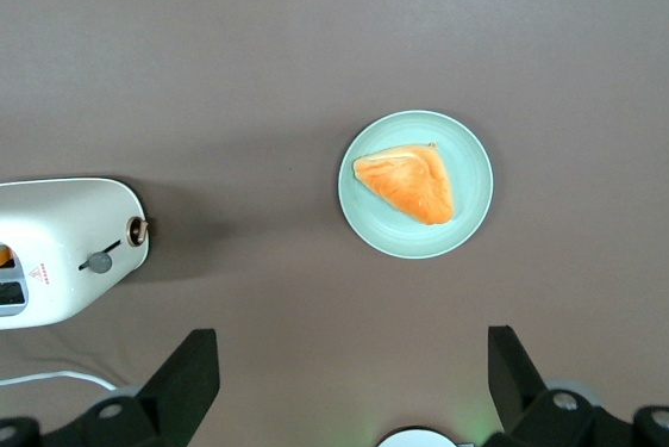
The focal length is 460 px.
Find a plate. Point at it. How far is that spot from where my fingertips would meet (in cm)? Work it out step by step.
Where the fingertips would meet: at (357, 323), depth ≈ 15.5 cm
Plate: at (387, 229), depth ≈ 61.6 cm
Forward = object depth − fingertip depth = 61.6 − 15.5 = 46.1 cm
Right of the fingertips ≈ 1.1 cm
Down from the fingertips ≈ 3.3 cm
Distance = √(forward² + right² + down²) = √(46.1² + 1.1² + 3.3²) = 46.2 cm
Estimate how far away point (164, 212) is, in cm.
62.6
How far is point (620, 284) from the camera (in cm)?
64.3
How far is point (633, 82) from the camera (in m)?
0.58
